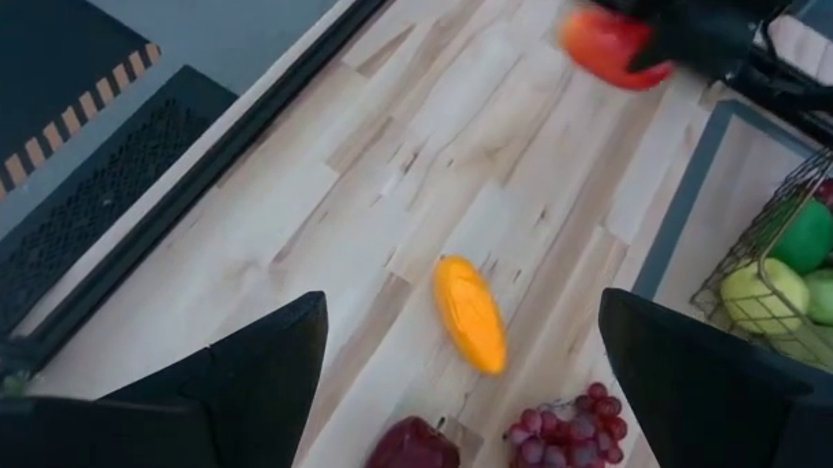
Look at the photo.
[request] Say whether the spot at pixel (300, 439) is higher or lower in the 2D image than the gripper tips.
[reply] lower
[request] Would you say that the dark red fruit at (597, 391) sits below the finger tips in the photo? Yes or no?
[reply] yes
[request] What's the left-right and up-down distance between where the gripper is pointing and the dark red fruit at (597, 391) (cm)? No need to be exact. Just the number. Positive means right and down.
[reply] (16, 24)
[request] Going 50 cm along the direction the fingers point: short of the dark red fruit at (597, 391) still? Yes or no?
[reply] no
